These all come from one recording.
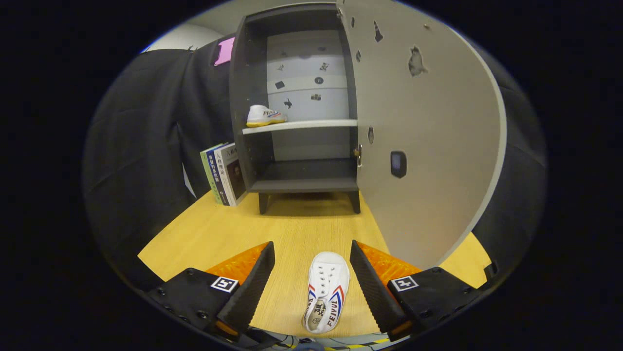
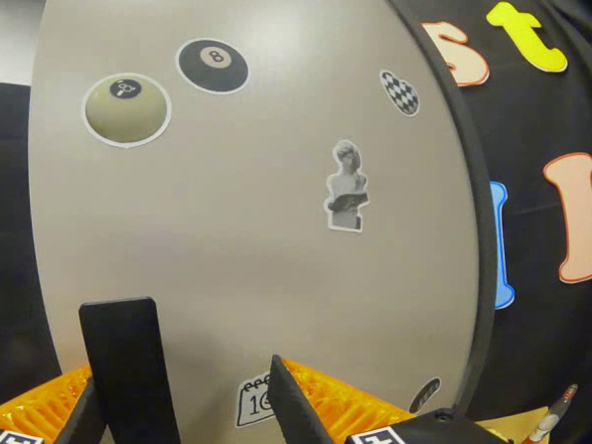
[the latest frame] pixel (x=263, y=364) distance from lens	6.3 inches
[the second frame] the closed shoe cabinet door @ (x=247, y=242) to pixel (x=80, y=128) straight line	4.0 inches
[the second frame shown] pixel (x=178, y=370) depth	5.1 inches
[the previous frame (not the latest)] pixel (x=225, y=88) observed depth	23.9 inches
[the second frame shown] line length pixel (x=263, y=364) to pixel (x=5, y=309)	34.7 inches
